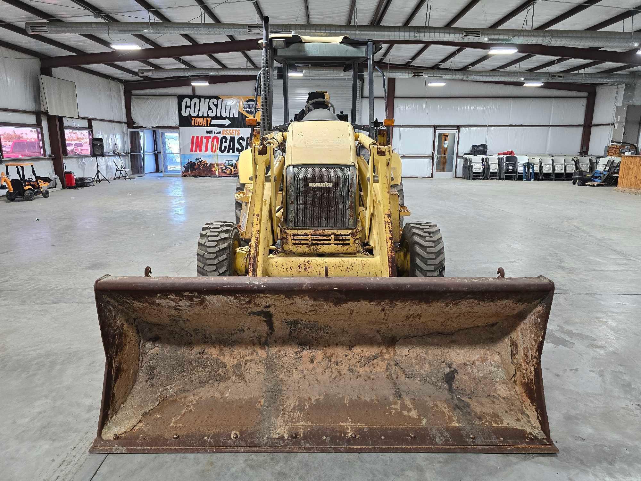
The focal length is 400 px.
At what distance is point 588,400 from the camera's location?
2.71 metres

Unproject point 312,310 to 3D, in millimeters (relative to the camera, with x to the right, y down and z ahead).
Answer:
(-46, 409, 2334)

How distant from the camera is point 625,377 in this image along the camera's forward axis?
2.98 m

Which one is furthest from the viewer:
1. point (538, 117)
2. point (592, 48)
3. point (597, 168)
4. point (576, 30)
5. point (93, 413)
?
point (538, 117)

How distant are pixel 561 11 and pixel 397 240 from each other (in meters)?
12.1

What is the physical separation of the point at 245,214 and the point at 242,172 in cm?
72

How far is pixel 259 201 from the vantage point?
3.43m

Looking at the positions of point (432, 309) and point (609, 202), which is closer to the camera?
point (432, 309)

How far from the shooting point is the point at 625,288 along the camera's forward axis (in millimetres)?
4902

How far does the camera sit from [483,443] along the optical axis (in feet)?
6.99

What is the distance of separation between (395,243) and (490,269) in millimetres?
1919

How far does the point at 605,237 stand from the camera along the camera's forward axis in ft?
25.4

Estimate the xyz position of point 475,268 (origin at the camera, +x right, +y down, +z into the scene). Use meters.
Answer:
(2.16, 0.39, 5.58)

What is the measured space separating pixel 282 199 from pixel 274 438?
227cm

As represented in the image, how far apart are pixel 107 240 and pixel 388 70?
16.5 m

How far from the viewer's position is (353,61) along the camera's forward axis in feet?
16.3

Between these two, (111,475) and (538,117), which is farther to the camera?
(538,117)

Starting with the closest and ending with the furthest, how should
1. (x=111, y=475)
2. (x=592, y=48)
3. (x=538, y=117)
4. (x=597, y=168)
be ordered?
(x=111, y=475) < (x=592, y=48) < (x=597, y=168) < (x=538, y=117)

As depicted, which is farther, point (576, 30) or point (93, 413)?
point (576, 30)

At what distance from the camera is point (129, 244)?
6.89m

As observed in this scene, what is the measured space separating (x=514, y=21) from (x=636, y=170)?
8374mm

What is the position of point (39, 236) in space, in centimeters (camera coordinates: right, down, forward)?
(-533, -7, 759)

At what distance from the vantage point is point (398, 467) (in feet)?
6.90
